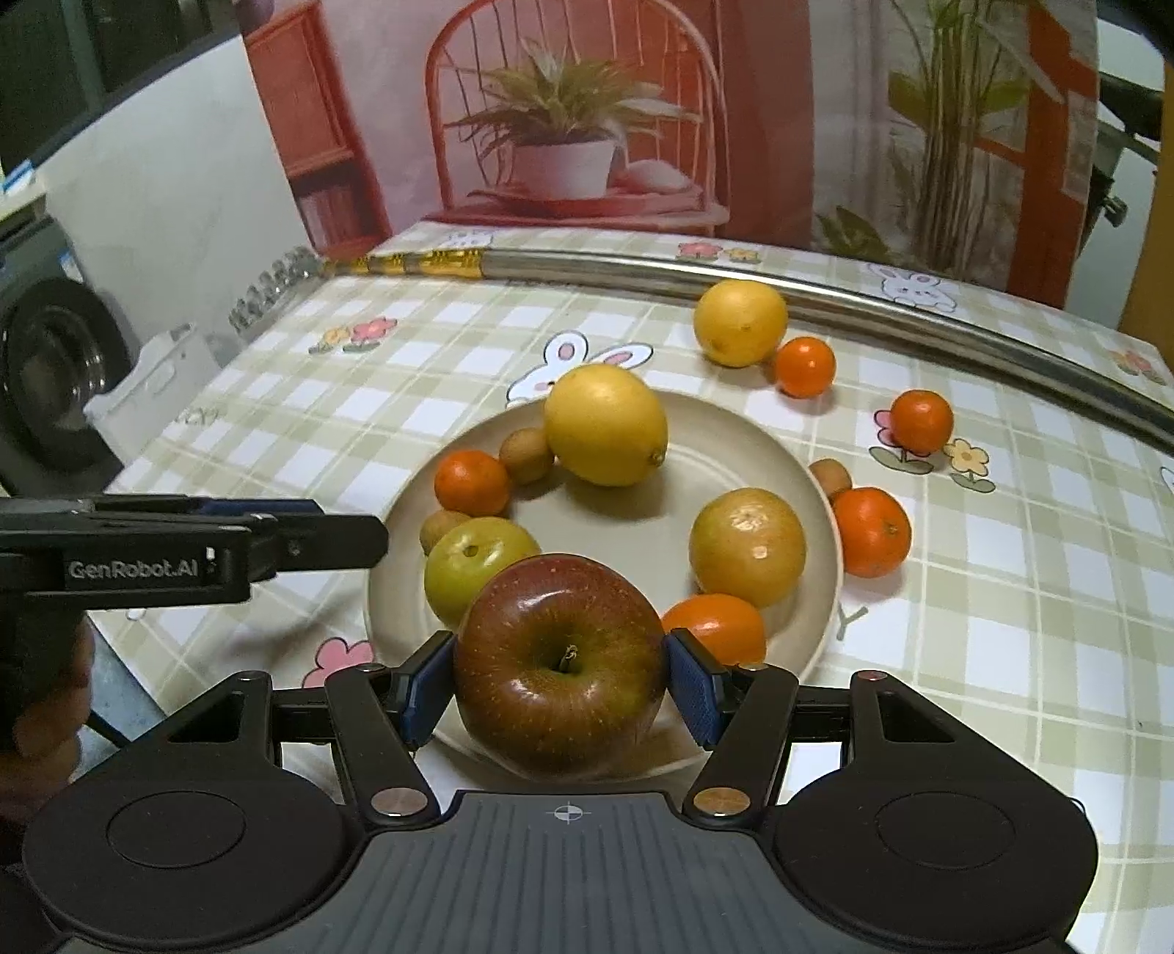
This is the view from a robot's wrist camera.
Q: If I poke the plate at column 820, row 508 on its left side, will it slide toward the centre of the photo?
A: no
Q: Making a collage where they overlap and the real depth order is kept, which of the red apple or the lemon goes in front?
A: the red apple
